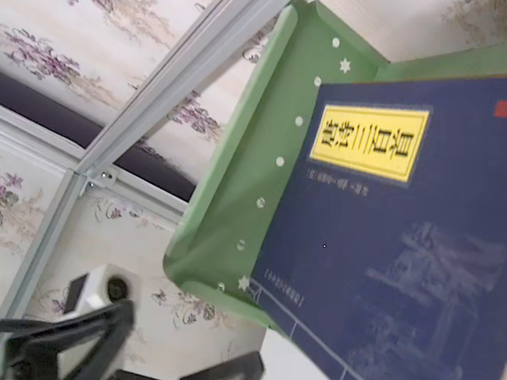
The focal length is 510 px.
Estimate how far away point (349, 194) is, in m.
0.254
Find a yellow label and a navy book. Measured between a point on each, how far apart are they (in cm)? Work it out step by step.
Yellow label: at (367, 141), depth ≈ 25.5 cm
Navy book: at (438, 210), depth ≈ 19.7 cm
Difference in the image plane ≈ 3.7 cm
Depth difference = 25.5 − 19.7 = 5.8 cm
Total distance = √(difference in the image plane² + depth difference²) = √(3.7² + 5.8²) = 6.9 cm
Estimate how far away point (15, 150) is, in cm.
76.7
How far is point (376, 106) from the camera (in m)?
0.256
